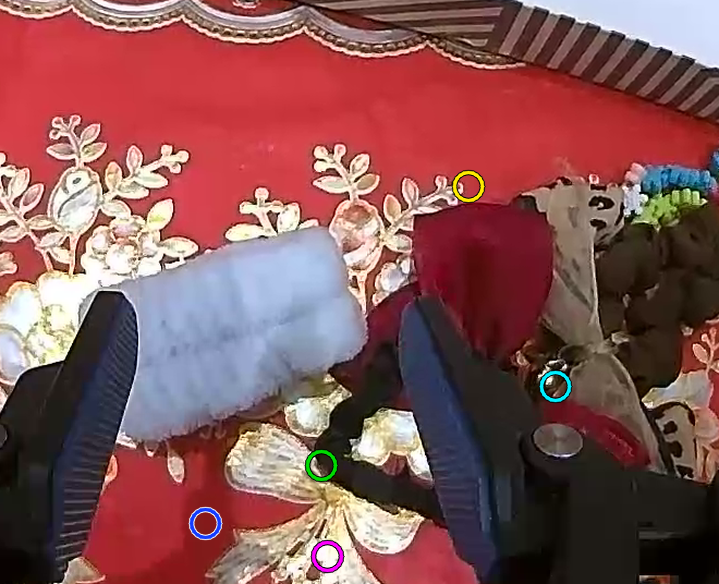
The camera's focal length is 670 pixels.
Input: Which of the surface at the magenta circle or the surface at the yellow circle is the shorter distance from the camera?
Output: the surface at the magenta circle
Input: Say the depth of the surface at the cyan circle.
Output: approximately 0.220 m
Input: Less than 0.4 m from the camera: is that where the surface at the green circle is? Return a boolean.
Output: true
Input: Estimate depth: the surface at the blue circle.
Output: approximately 0.207 m
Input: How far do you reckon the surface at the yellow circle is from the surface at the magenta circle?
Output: approximately 0.141 m
